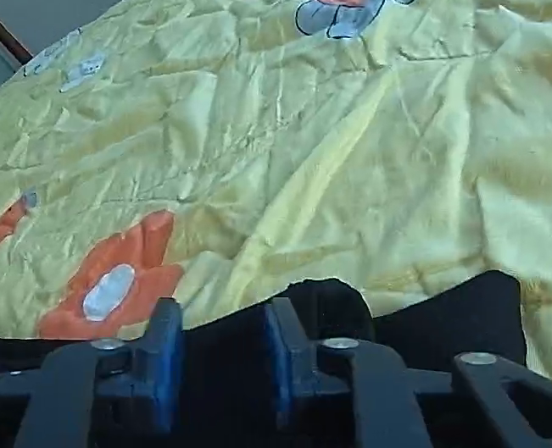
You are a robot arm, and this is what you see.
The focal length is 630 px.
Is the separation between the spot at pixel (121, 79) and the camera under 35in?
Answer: Yes.
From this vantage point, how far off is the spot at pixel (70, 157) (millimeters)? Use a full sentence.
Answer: In camera coordinates, the spot at pixel (70, 157) has a depth of 462mm.
